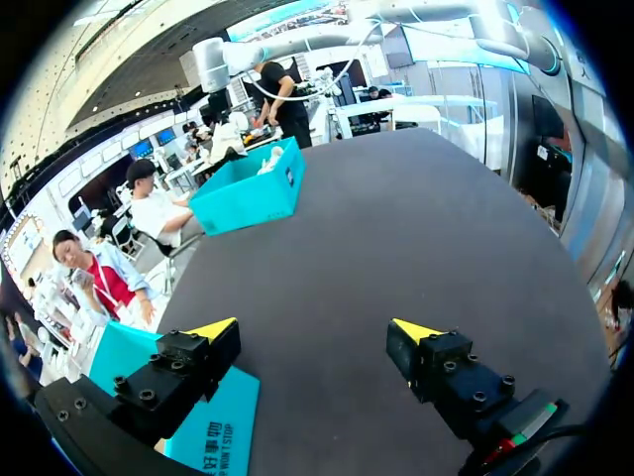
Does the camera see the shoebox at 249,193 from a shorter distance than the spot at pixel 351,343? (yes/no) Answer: No
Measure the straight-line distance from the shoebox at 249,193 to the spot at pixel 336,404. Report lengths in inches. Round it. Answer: 19
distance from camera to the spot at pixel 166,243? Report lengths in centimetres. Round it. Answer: 132
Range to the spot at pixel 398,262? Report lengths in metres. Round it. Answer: 0.35
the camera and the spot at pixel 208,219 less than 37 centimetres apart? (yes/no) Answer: No
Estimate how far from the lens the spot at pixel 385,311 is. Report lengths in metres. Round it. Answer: 0.29
